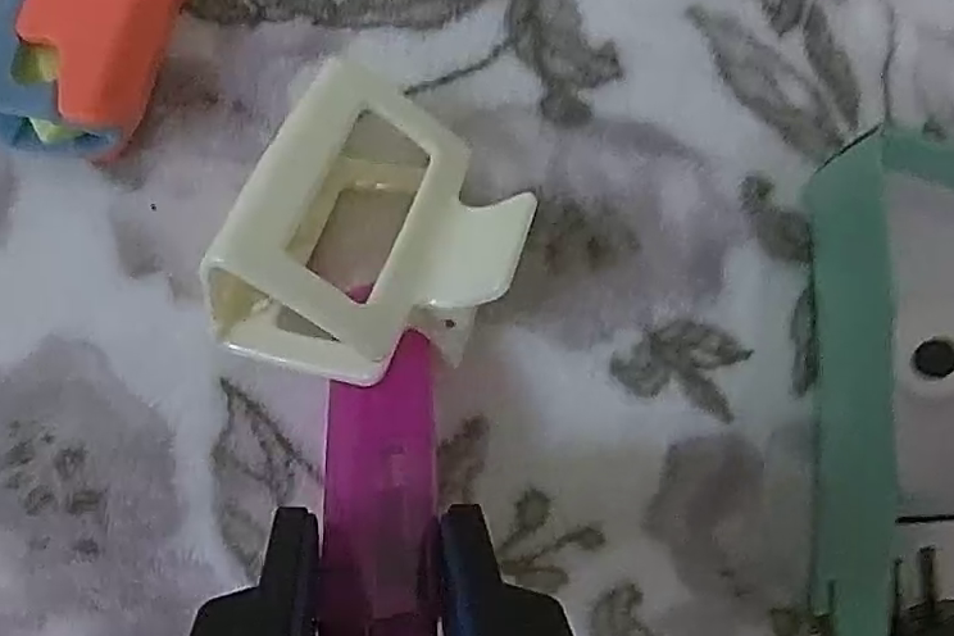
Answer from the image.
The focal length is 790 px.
Would a line sliding down from the top of the photo reach the cream plastic clip before the orange-and-blue toy? -> No.
If a robot mixed up left and right and fetched what it thought was the left one of the purple comb and the orange-and-blue toy in this image, which would it bring, the purple comb or the orange-and-blue toy? -> The purple comb.
If rows were numbered upward starting from the bottom edge, which of the orange-and-blue toy or the cream plastic clip would be in a lower-numbered row? -> The cream plastic clip.
If I tell someone standing where the camera is to look right of the orange-and-blue toy to find the cream plastic clip, is that correct advice? -> Yes.
